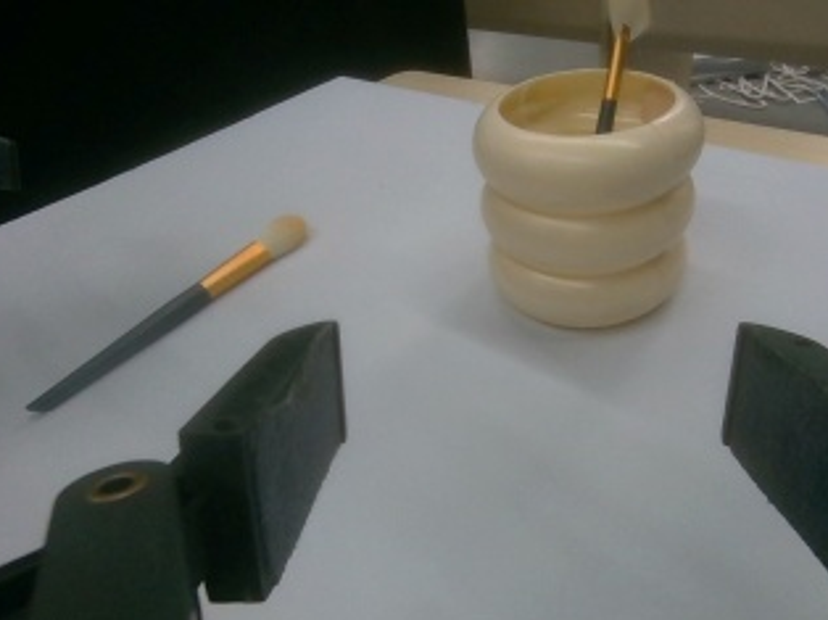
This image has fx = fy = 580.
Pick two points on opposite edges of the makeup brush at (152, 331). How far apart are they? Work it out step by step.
Real span ≈ 17.5 cm
Edge pixels: (49, 410), (302, 220)
Span in the image = √((302 - 49)² + (410 - 220)²) = 316 px
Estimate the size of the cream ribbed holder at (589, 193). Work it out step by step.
Real span ≈ 13.0 cm
Edge pixels: (588, 69), (588, 325)
Span in the image = 325 - 69 = 256 px
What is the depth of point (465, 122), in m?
0.50
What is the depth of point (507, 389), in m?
0.26
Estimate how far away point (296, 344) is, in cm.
8.8
